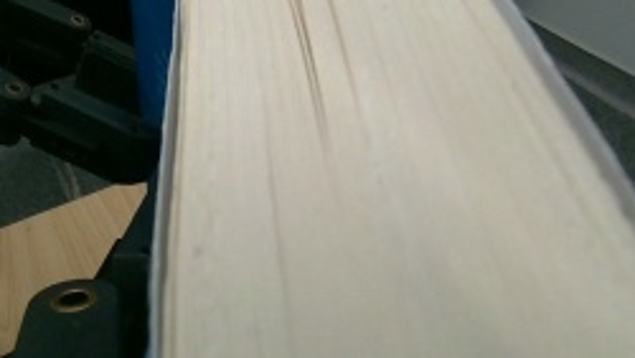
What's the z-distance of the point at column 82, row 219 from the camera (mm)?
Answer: ~442 millimeters
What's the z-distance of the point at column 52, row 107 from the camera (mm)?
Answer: ~157 millimeters
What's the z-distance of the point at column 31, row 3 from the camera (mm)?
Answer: ~186 millimeters
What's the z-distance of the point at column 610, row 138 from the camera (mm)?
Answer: ~1447 millimeters
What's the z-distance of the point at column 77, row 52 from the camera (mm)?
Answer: ~193 millimeters
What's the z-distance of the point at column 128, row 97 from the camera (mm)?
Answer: ~197 millimeters
